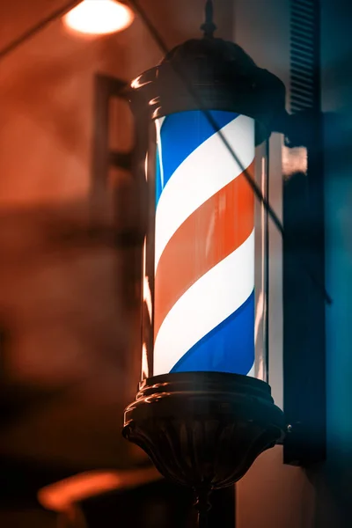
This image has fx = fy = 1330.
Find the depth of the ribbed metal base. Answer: about 1.74 m
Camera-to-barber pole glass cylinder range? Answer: about 1.84 m
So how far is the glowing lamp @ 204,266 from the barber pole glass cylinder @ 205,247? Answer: about 0.03 m
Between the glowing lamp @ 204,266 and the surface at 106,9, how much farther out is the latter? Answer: about 0.54 m
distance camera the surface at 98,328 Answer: about 2.25 m
